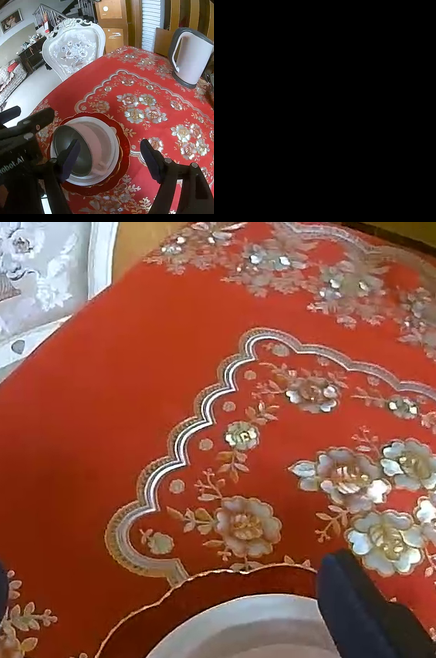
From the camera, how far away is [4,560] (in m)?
0.303

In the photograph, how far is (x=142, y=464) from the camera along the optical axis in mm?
363

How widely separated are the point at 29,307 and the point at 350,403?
579 mm

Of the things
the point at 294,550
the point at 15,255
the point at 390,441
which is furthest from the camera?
the point at 15,255

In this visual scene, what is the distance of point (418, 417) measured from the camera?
1.340ft

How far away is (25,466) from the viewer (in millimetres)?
354

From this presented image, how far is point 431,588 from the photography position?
307 mm

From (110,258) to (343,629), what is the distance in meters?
0.789

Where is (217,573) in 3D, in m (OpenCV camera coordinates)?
(0.000, 0.075, 0.260)

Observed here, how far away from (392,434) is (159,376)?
0.212 metres

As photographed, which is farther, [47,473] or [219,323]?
[219,323]

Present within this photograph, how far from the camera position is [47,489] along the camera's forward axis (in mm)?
343

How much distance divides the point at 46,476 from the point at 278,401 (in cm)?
20.3

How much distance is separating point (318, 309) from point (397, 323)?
0.091m

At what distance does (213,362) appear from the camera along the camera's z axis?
437mm

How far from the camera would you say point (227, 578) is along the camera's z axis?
0.850 feet

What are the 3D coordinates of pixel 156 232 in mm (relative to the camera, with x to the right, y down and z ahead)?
(-148, -530, 1129)

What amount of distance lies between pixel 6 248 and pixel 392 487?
649mm

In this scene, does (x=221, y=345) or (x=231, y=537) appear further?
(x=221, y=345)

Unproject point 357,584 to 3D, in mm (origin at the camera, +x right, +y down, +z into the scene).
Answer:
(32, 33, 102)

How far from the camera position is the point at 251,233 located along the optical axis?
1.984 feet

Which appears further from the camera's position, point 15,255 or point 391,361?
point 15,255

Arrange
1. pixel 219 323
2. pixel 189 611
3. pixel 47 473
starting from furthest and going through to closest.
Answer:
pixel 219 323 → pixel 47 473 → pixel 189 611
